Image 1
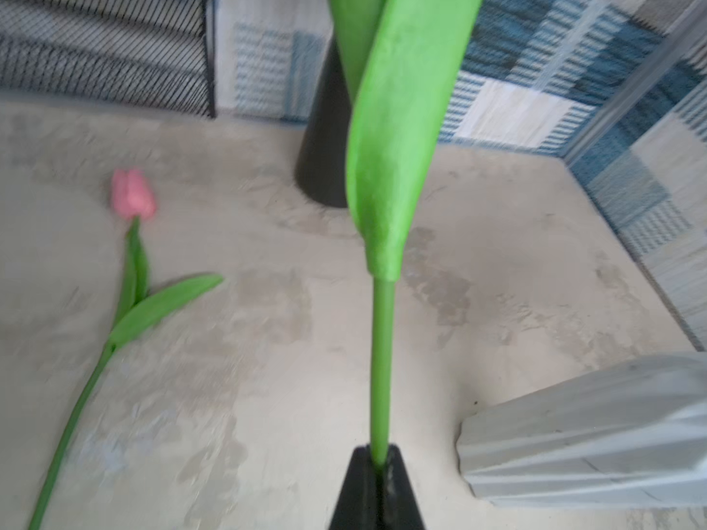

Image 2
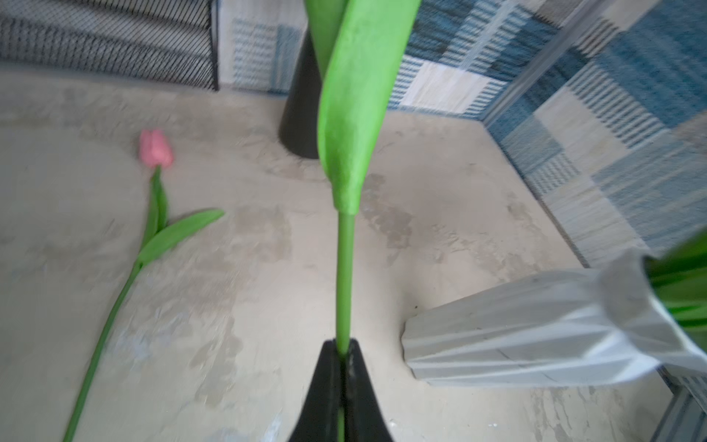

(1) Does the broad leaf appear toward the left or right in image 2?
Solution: left
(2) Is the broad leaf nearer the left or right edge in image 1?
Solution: left
